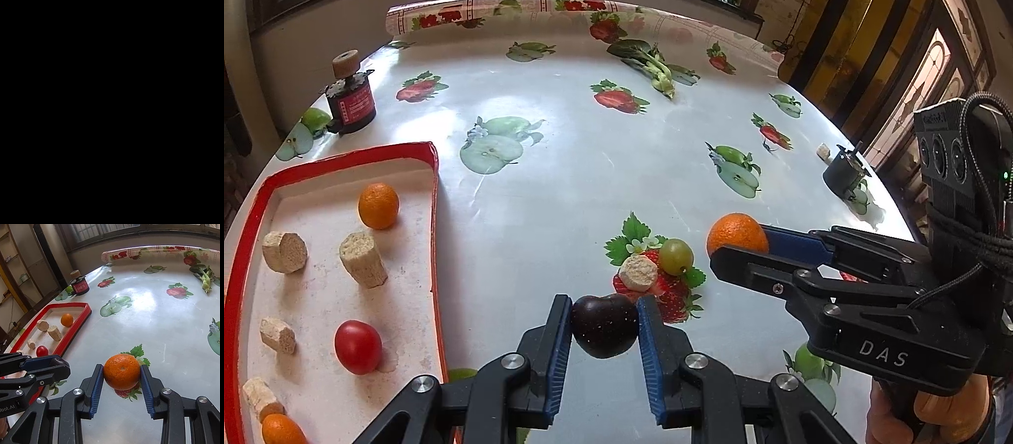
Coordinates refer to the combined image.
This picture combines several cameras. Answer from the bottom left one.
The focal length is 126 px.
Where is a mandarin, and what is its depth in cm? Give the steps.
Location: (121, 371)
Edge pixels: (104, 377), (140, 368)
Size in the image = sqrt((140 - 104)^2 + (377 - 368)^2) = 37 px
True size ≈ 3.4 cm
Distance from the camera = focal length * true size / size in the image = 126 * 3.4 / 37 = 11.6 cm
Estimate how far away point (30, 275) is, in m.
1.44
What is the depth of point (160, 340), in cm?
21.8
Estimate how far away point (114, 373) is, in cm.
10.7
